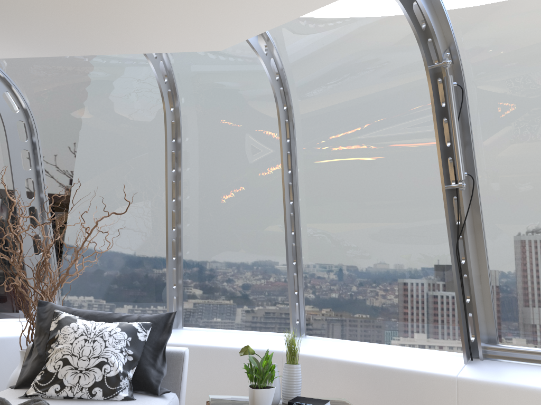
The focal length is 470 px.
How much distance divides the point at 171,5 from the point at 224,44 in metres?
0.53

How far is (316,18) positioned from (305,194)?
1.63 metres

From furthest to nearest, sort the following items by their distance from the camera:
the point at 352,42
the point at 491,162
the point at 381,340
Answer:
the point at 381,340, the point at 352,42, the point at 491,162

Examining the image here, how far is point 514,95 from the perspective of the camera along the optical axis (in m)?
3.30

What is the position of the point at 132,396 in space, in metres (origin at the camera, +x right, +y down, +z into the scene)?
(-0.84, 1.18, 2.86)

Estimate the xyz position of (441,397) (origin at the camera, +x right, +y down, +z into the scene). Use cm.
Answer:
(119, 137, 327)

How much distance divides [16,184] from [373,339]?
383 cm

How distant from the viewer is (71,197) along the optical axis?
16.3 feet

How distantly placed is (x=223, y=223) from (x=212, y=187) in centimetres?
38

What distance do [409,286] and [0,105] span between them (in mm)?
4259

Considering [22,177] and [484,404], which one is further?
[22,177]

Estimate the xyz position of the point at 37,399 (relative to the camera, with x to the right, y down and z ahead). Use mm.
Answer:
(-1200, 1015, 2410)

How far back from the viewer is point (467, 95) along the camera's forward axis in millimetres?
3502

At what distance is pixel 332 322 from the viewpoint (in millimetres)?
4487

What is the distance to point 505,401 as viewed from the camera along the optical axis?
3013 millimetres

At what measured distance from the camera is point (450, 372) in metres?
3.30

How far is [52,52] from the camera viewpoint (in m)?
3.68

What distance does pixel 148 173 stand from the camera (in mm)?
4821

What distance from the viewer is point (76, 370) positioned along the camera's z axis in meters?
2.80

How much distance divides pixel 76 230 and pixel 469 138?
3.94 meters

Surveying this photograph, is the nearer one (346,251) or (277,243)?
(346,251)

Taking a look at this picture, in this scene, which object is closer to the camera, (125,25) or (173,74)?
(125,25)

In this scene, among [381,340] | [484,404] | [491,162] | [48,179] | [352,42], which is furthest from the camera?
[48,179]
